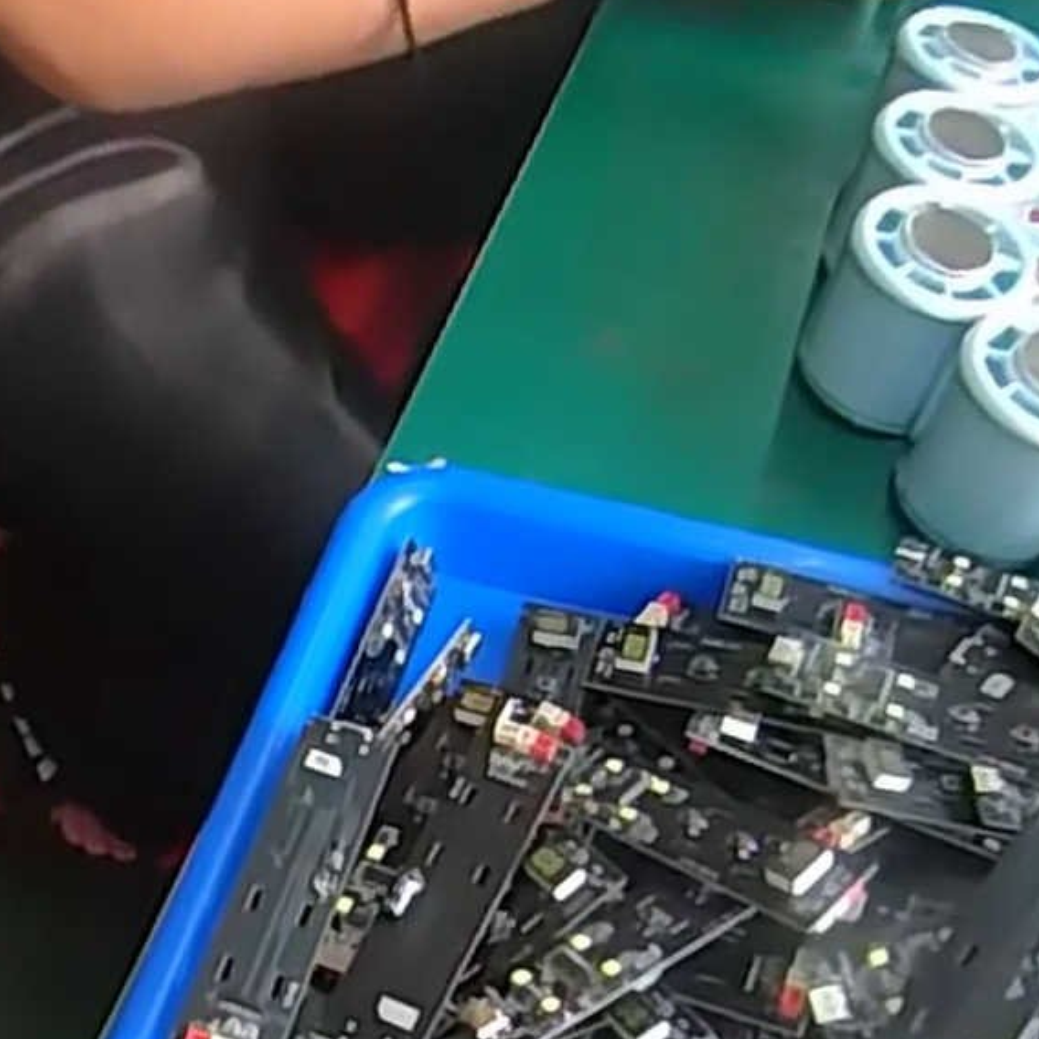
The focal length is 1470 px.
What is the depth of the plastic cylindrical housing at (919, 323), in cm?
47.7
